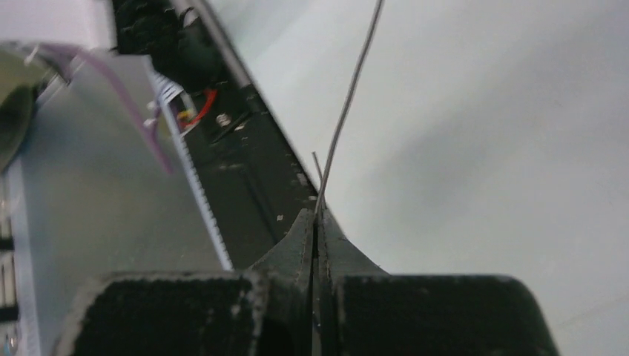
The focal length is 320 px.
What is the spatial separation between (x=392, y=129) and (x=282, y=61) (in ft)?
0.549

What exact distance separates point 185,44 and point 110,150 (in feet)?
0.798

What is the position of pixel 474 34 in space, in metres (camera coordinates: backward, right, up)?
(-0.296, 0.147, 0.136)

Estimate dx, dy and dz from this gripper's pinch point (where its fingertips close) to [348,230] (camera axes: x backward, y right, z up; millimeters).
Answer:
(-153, 31, -31)

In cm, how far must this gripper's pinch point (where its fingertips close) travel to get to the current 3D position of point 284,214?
18.6

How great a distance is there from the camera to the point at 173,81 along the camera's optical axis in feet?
1.242

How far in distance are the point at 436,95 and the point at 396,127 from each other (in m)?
0.046

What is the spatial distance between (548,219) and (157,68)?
1.307ft

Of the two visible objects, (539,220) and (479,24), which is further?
(479,24)

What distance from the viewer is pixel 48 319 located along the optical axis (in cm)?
45.9

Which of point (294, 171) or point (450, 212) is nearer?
point (450, 212)

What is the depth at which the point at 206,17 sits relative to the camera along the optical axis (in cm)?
45.9

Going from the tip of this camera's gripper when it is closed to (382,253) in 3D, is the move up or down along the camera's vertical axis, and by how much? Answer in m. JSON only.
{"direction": "down", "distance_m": 0.049}

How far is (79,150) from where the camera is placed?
0.524m

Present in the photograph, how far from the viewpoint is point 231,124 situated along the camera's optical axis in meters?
0.388

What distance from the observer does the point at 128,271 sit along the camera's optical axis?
411 mm

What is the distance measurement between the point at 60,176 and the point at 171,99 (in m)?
0.263

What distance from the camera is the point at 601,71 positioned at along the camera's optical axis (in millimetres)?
248

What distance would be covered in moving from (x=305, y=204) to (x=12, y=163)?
0.639 metres

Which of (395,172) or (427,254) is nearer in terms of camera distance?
(427,254)

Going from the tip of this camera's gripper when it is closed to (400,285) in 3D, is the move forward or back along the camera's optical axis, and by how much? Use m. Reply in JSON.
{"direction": "back", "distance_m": 0.116}

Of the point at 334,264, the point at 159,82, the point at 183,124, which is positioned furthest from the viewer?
the point at 159,82

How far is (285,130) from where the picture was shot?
35.9cm

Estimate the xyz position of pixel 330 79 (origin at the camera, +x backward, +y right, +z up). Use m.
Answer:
(-0.351, 0.015, 0.110)

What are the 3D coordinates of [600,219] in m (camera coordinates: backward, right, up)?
(-0.227, 0.204, -0.029)

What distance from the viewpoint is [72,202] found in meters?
0.499

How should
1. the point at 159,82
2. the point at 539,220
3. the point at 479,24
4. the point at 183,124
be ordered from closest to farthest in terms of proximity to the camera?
the point at 539,220, the point at 479,24, the point at 183,124, the point at 159,82
